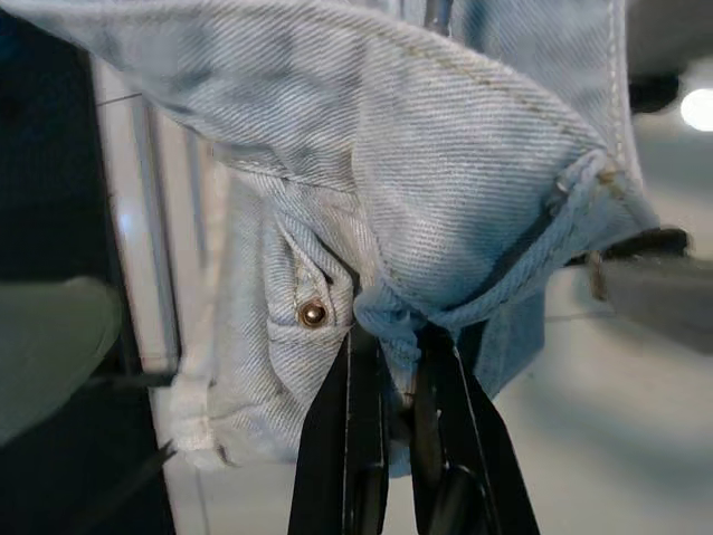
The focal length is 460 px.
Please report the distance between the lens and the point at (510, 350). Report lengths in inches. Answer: 4.6 inches
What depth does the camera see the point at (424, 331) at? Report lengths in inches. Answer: 3.4 inches
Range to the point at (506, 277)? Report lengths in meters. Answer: 0.078 meters
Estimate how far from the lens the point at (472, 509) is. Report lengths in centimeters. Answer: 6.7 centimeters
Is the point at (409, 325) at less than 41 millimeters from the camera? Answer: no
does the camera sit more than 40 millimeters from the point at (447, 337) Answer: yes
